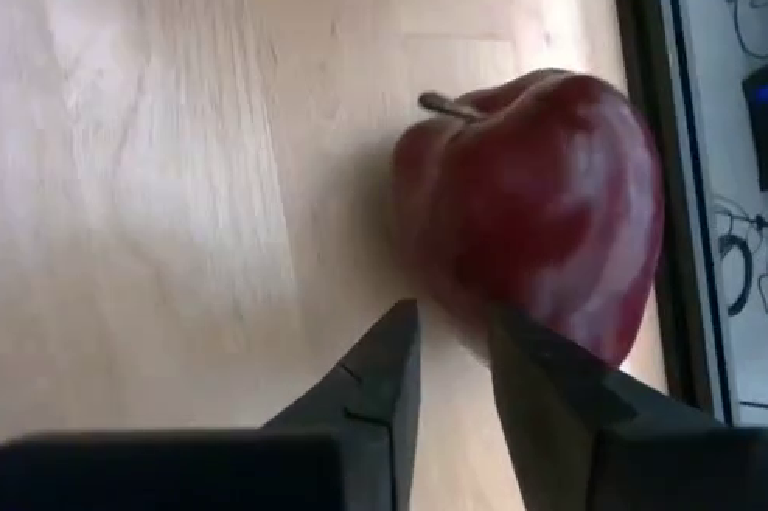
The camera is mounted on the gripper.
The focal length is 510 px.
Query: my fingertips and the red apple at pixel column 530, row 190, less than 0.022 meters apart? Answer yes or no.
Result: No.
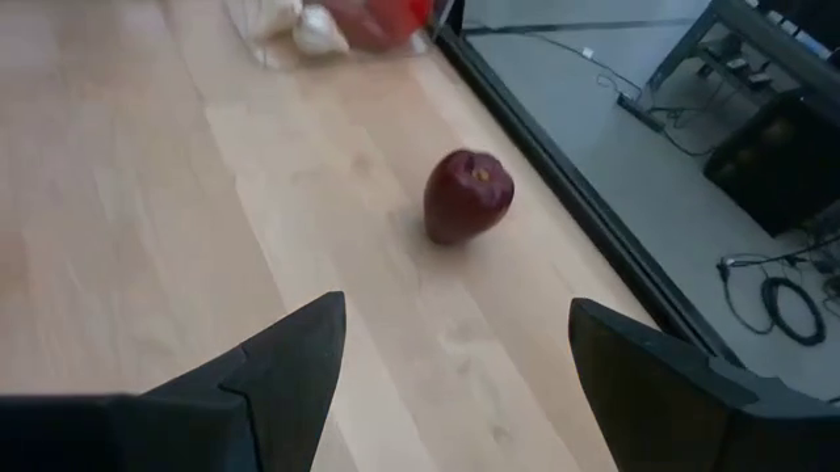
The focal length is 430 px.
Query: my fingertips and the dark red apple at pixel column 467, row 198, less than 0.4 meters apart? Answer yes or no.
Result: Yes.
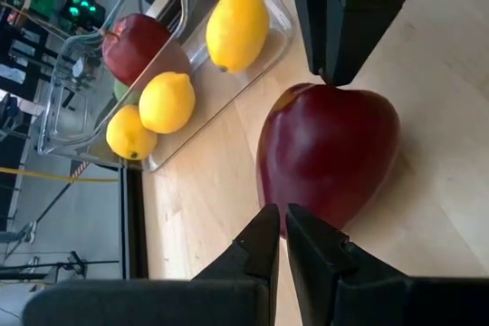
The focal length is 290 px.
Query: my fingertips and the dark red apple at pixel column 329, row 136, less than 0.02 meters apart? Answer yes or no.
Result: No.
